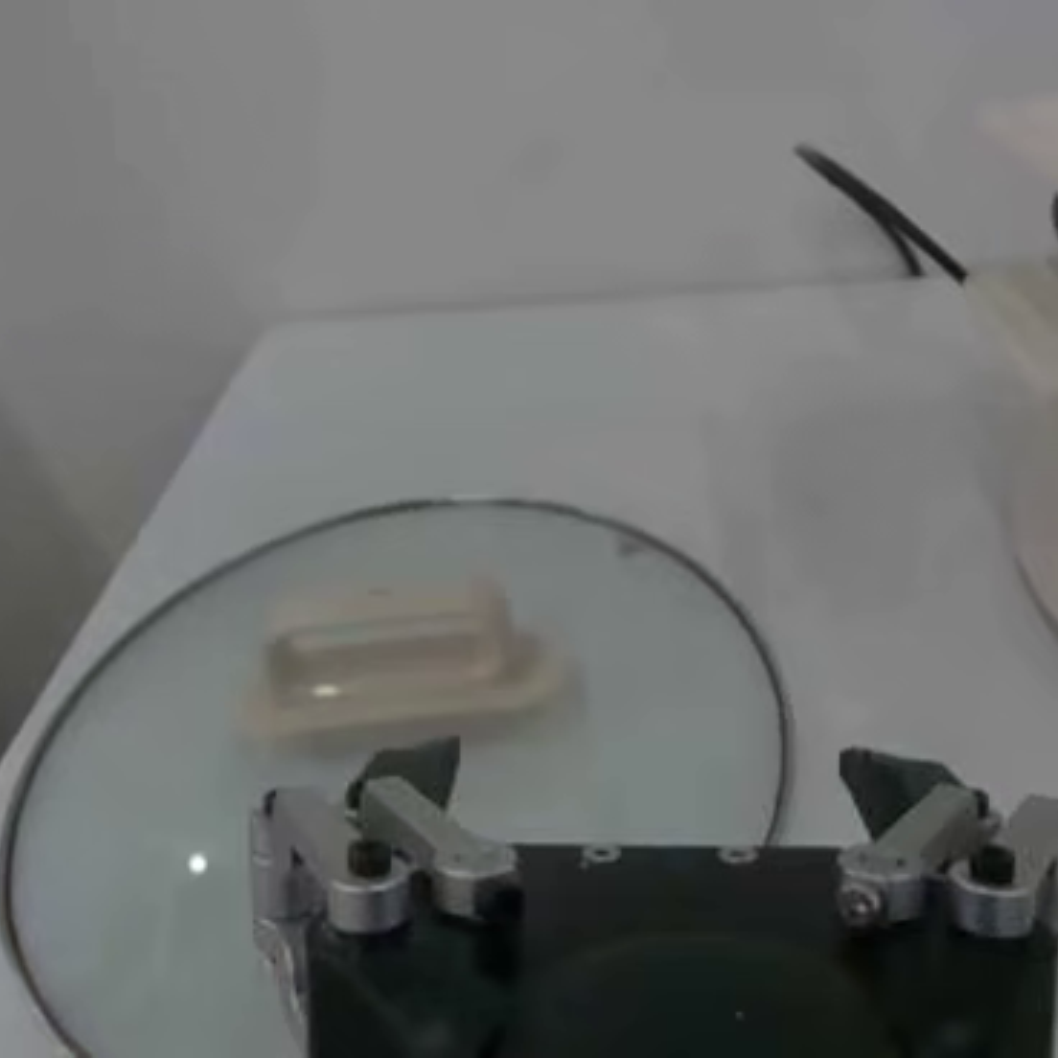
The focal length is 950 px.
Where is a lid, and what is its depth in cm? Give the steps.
Pixel: (639, 763)
Edges: (1, 920), (729, 598)
Span in the image = √((729 − 1)² + (920 − 598)²) = 796 px
Real span ≈ 28.7 cm
Depth = focal length × real span ÷ span in the image = 950 × 28.7 ÷ 796 = 34.3 cm
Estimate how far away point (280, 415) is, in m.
0.560
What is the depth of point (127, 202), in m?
0.604
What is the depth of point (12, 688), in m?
0.864
